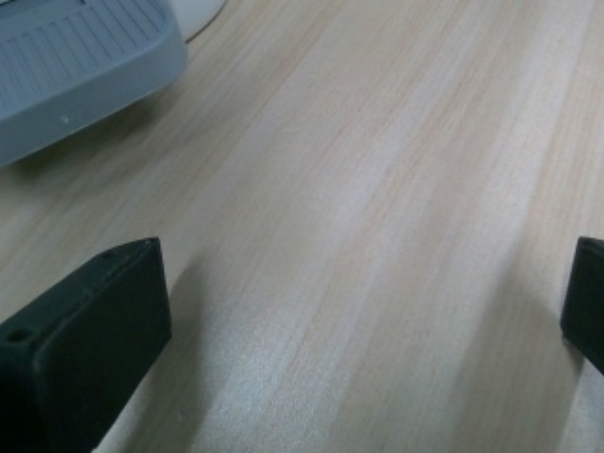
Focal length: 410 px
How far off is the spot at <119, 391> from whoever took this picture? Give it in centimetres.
7.1

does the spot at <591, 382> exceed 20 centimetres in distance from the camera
No

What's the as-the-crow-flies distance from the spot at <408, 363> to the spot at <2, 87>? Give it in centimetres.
11.0

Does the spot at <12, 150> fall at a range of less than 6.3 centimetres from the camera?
No

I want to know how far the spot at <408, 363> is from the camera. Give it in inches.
3.7

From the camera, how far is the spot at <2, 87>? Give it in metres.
0.094

